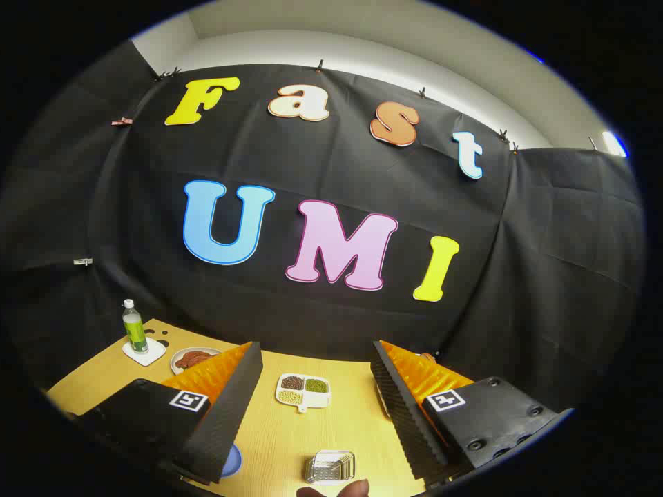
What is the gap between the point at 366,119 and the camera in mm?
747

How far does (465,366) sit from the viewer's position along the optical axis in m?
0.895

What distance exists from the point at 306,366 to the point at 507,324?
0.966 metres

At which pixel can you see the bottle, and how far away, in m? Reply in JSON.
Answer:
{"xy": [134, 327], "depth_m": 0.445}

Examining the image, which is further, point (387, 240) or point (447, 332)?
point (447, 332)

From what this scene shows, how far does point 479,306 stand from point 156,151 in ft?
5.583

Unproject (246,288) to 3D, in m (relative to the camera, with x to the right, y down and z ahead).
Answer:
(-0.309, 0.165, 0.775)

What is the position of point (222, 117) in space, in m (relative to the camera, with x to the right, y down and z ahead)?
(-0.416, -0.603, 0.669)

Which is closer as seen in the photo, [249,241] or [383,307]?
[249,241]

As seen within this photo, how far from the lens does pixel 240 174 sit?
714mm

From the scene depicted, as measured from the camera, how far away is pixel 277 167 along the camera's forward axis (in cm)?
72.7

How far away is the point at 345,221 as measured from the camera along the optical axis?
2.565ft

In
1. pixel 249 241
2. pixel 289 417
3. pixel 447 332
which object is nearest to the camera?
pixel 289 417

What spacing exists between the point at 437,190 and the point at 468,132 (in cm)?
45.2

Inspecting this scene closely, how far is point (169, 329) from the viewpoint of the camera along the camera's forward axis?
0.698 m

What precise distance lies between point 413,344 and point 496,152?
1.187 metres

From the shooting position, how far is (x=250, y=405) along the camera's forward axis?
435mm

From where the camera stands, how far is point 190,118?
65.0 cm
